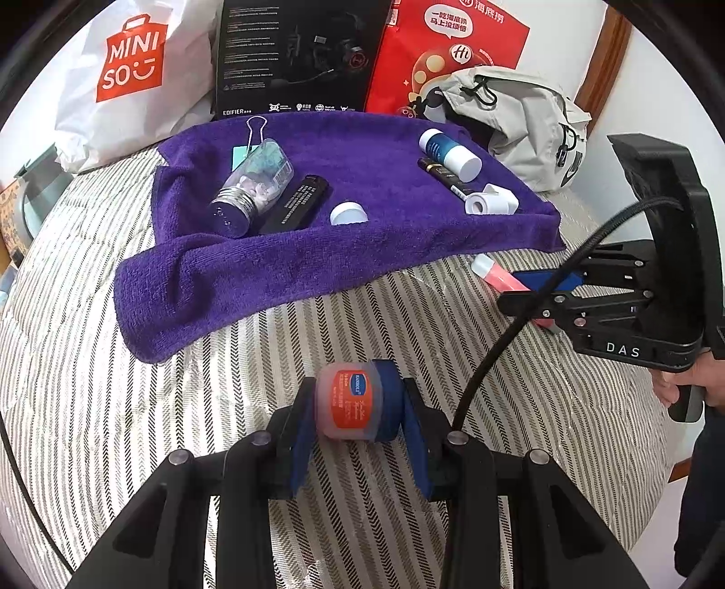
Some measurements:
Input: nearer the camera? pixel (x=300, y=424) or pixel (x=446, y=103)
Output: Pixel (x=300, y=424)
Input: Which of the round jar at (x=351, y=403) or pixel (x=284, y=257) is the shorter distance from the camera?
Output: The round jar at (x=351, y=403)
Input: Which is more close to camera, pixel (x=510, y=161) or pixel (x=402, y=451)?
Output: Pixel (x=402, y=451)
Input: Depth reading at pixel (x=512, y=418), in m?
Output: ~0.133 metres
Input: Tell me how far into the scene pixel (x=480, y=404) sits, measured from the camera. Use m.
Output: ~0.136 metres
